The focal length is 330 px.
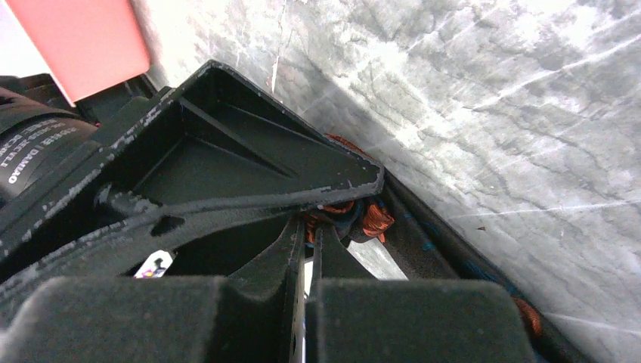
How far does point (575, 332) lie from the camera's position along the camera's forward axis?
0.103 meters

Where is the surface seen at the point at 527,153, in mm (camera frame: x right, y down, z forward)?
(54, -7, 87)

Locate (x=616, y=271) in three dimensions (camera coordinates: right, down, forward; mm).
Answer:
(75, 24, 84)

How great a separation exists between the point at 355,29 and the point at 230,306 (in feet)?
0.333

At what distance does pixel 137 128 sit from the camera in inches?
4.04

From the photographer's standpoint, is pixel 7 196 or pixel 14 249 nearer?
pixel 14 249

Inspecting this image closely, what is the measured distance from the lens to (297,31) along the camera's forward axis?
0.135 metres

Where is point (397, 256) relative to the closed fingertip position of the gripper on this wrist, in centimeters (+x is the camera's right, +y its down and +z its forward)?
(3.8, 1.6, 0.0)

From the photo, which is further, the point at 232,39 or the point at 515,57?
the point at 232,39

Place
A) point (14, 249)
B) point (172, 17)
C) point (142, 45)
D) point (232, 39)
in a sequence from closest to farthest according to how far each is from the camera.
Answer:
point (14, 249) → point (232, 39) → point (172, 17) → point (142, 45)

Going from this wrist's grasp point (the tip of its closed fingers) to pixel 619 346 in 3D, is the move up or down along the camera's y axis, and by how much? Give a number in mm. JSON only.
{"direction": "down", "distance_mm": 29}

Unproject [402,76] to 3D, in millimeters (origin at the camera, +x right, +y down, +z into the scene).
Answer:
(25, -33, 106)

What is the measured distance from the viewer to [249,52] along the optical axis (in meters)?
0.174

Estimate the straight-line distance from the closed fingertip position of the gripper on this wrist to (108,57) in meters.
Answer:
0.286

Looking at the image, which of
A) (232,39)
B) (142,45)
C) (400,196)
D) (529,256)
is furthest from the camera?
(142,45)

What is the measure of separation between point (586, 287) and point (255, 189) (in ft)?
0.345

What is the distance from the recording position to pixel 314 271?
84mm

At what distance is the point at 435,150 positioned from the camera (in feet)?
0.363

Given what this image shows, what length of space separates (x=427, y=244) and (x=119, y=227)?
0.102 m

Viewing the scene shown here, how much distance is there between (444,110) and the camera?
0.329 feet

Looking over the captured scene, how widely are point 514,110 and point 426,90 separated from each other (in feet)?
0.087

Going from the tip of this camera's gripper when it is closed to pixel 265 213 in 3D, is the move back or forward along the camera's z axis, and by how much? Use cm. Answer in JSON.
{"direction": "back", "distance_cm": 3.6}

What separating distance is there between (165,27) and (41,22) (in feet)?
0.309

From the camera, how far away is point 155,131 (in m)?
0.108

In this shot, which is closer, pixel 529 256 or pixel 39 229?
pixel 39 229

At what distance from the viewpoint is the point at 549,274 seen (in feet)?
0.327

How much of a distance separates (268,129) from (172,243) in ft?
0.182
